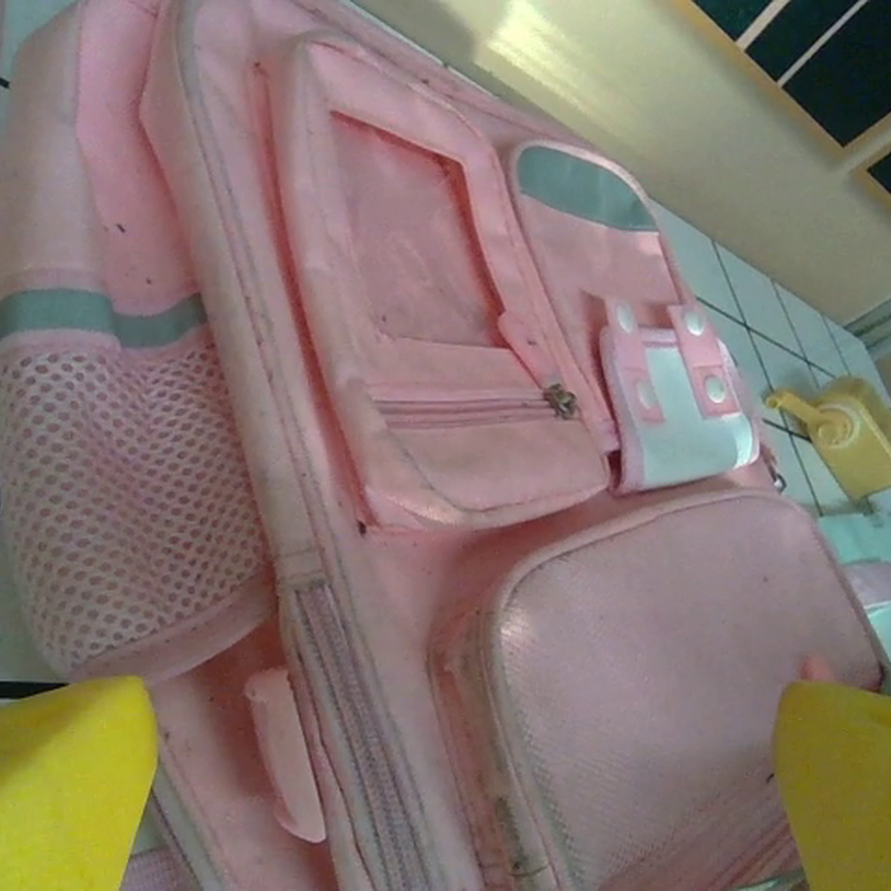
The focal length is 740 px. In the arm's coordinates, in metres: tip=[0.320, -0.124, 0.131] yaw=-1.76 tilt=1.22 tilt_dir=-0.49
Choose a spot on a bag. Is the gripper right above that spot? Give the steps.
Bag: at (362, 370)
Going straight down, the gripper lands at: (147, 838)
Gap right in the image ~ 0.010 m
Gap up in the image ~ 0.107 m
Image right, in the arm's axes = (cos(yaw), sin(yaw)) = (cos(-1.76), sin(-1.76)) = (-0.188, -0.982)
Image up, in the arm's axes = (-sin(yaw), cos(yaw)) = (0.982, -0.188)
Move = gap right * image right + gap up * image up = 0.010 * (-0.188, -0.982) + 0.107 * (0.982, -0.188) = (0.103, -0.030) m
Goal = tip + move = (0.320, -0.124) + (0.103, -0.030) = (0.423, -0.154) m
Length of the move = sqrt(0.103**2 + (-0.030)**2) = 0.107 m
Lined up (within 0.02 m)? 0.107 >= 0.02, so no
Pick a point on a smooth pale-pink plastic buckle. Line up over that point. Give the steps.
Smooth pale-pink plastic buckle: at (271, 697)
Going straight down, the gripper lands at: (147, 838)
Gap right in the image ~ 0.011 m
Gap up in the image ~ 0.027 m
Image right, in the arm's axes = (cos(yaw), sin(yaw)) = (cos(-1.76), sin(-1.76)) = (-0.188, -0.982)
Image up, in the arm's axes = (-sin(yaw), cos(yaw)) = (0.982, -0.188)
Move = gap right * image right + gap up * image up = 0.011 * (-0.188, -0.982) + 0.027 * (0.982, -0.188) = (0.024, -0.016) m
Goal = tip + move = (0.320, -0.124) + (0.024, -0.016) = (0.344, -0.140) m
Length of the move = sqrt(0.024**2 + (-0.016)**2) = 0.029 m
Lined up before moving (within 0.02 m)? 0.029 >= 0.02, so no
